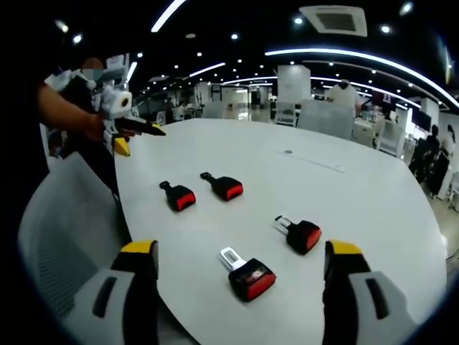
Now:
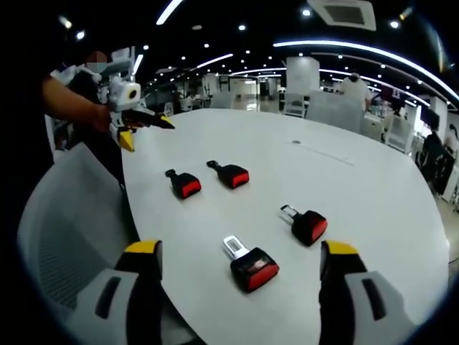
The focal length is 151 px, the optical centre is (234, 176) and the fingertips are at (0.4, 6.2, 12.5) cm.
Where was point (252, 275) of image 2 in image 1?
[250, 285]
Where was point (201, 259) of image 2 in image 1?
[199, 270]
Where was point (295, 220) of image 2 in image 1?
[290, 230]
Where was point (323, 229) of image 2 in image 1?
[317, 238]
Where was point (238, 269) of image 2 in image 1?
[236, 279]
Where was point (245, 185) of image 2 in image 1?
[239, 197]
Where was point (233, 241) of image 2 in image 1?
[230, 253]
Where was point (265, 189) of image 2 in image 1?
[258, 200]
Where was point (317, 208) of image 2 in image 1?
[311, 218]
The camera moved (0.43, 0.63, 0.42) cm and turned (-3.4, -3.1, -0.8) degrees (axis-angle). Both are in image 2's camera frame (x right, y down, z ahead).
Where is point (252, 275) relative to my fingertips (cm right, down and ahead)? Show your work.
In image 1: (250, 285)
Lens distortion: too large to triangulate
Depth ≈ 14.3 cm
Right of the camera ≈ 2.0 cm
Down from the camera ≈ 11.2 cm
From the fingertips = (right, down, depth) - fingertips = (2.0, 11.2, 14.3) - (0.4, 6.2, 12.5) = (1.6, 5.0, 1.8) cm
If I closed now, would that point be between the fingertips? no
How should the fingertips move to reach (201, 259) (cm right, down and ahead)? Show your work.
In image 1: (199, 270)
Lens distortion: too large to triangulate
Depth ≈ 19.0 cm
Right of the camera ≈ -4.7 cm
Down from the camera ≈ 11.9 cm
From the fingertips = (right, down, depth) - fingertips = (-4.7, 11.9, 19.0) - (0.4, 6.2, 12.5) = (-5.1, 5.7, 6.5) cm
If I closed now, would that point be between the fingertips? no
